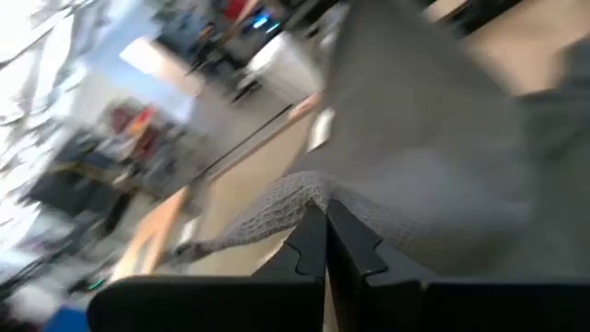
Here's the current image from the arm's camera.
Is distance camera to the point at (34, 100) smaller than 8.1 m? yes
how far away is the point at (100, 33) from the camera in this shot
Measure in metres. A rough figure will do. 3.7
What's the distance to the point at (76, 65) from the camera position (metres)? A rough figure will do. 3.6
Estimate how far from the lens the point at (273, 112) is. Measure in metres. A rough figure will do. 3.2
